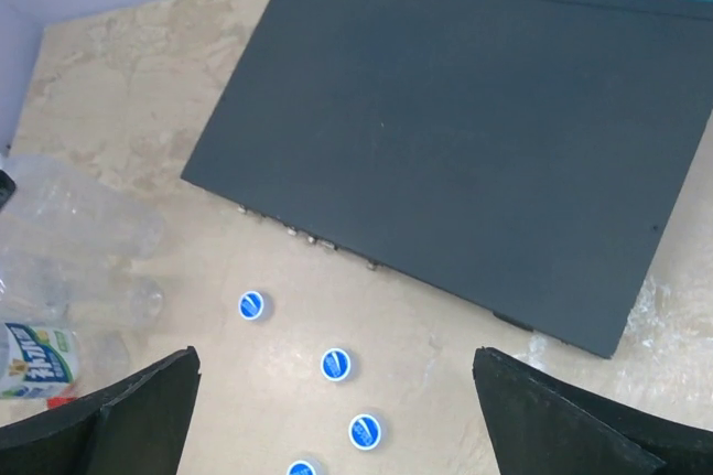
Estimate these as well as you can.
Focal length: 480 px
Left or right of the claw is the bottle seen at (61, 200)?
Should be left.
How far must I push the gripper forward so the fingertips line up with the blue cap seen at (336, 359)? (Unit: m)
The blue cap seen at (336, 359) is 0.168 metres ahead.
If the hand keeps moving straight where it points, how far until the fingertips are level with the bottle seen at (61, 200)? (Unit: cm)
Close to 28.2 centimetres.
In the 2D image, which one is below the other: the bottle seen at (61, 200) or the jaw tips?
In the 2D image, the jaw tips are below the bottle seen at (61, 200).
